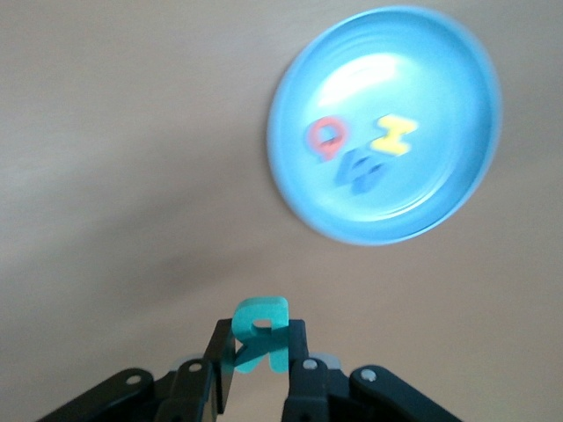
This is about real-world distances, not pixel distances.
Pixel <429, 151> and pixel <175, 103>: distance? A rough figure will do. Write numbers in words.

Two hundred thirty-two millimetres

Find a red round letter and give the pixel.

<323, 137>

